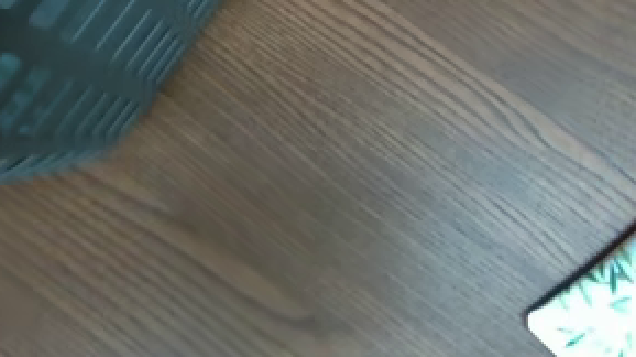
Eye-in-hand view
In this image, the depth of the spot at pixel (x=223, y=190) is roughly 15.8 inches.
The spot at pixel (x=133, y=113) is at a depth of 14.6 inches.
The spot at pixel (x=412, y=179) lies at roughly 15.6 inches from the camera.
In camera coordinates, the spot at pixel (x=155, y=322) has a depth of 15.8 inches.
The spot at pixel (x=168, y=280) is at a depth of 15.9 inches.
The range from the camera to the spot at pixel (x=604, y=82) is 15.4 inches.
